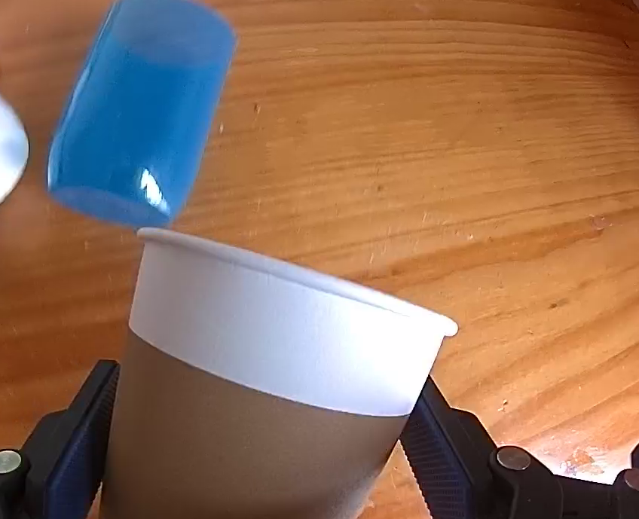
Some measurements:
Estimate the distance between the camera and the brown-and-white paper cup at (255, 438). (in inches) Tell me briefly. 2.6 in or so.
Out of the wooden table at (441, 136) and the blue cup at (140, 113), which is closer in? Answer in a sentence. That's the blue cup.
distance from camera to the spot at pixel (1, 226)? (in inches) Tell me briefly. Roughly 7.9 in.
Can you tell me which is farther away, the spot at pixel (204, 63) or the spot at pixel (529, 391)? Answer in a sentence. The farther one is the spot at pixel (529, 391).
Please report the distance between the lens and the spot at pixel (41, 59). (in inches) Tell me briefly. 9.0 in from the camera.
